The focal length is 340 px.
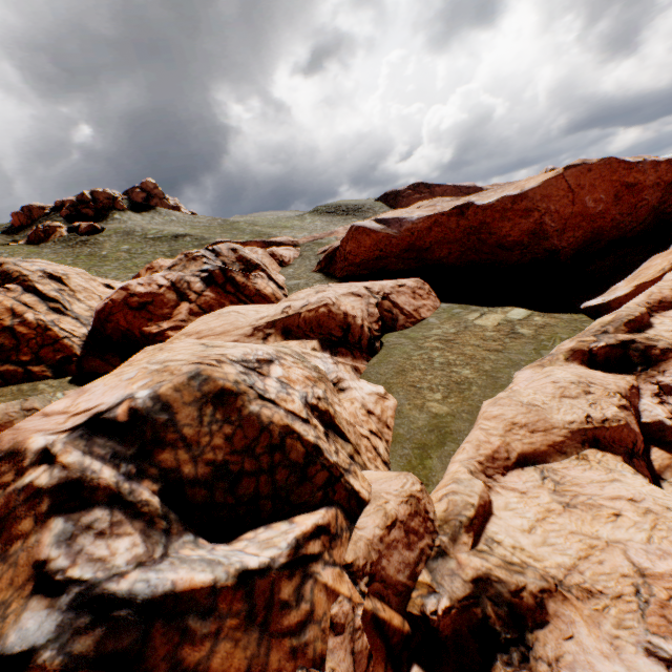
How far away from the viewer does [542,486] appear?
32.9 ft

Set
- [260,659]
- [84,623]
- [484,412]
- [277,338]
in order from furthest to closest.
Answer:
[277,338] → [484,412] → [260,659] → [84,623]

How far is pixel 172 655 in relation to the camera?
15.8 feet

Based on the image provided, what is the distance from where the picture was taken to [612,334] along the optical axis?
1581cm

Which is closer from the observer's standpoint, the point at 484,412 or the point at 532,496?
the point at 532,496

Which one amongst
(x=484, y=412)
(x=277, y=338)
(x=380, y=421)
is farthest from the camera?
(x=277, y=338)

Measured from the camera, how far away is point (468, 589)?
7.61m

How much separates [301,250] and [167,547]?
45.7 metres

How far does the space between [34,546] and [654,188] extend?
4750cm

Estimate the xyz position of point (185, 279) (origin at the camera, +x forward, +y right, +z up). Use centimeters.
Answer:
(2606, -1169, 436)

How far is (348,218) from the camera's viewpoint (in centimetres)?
6912

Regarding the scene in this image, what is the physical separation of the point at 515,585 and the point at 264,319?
56.9 ft

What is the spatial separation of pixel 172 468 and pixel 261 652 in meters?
3.69

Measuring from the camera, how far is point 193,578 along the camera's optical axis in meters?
5.59

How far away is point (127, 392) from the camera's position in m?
8.11

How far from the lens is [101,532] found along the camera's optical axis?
581cm

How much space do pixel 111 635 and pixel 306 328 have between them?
16.4 meters

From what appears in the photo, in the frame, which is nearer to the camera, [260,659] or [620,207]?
[260,659]

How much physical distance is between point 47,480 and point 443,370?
1719 centimetres

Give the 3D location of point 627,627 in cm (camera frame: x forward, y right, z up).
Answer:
(683, 592, -592)

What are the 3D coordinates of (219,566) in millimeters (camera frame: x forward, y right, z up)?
(5934, -2049, -4070)

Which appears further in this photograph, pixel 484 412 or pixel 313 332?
pixel 313 332

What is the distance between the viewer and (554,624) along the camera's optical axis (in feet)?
23.8
